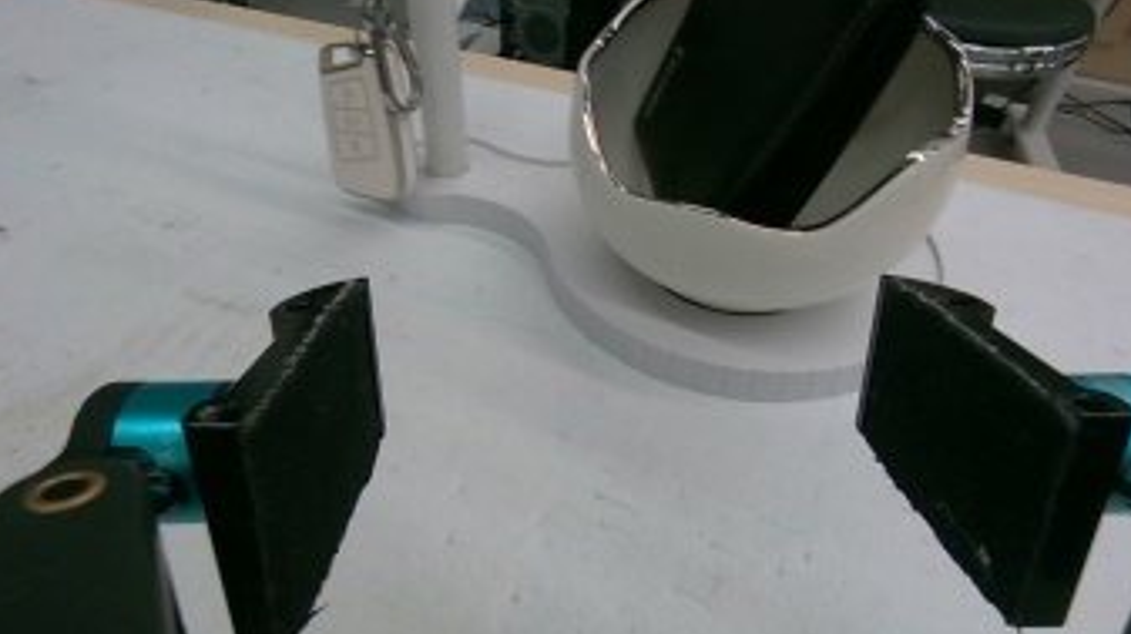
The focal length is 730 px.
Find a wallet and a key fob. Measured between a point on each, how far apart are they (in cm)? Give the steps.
Wallet: pixel (773, 78), depth: about 21.8 cm
Key fob: pixel (364, 122), depth: about 30.3 cm
Gap in the image plane: about 14.7 cm
Depth gap = 30.3 - 21.8 = 8.5 cm
Distance = sqrt(gap in the image plane^2 + depth gap^2) = sqrt(14.7^2 + 8.5^2) = 17.0 cm
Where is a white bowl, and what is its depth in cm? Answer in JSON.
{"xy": [766, 239], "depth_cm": 22.1}
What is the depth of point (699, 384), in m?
0.260
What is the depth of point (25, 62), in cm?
46.4
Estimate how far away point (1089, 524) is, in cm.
7.6
